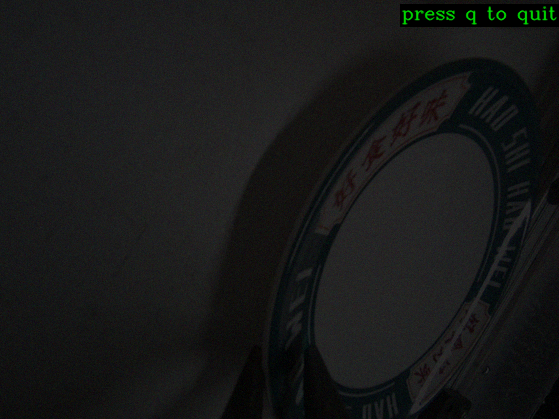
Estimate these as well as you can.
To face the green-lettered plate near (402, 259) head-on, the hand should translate 58 mm right and 16 mm up.
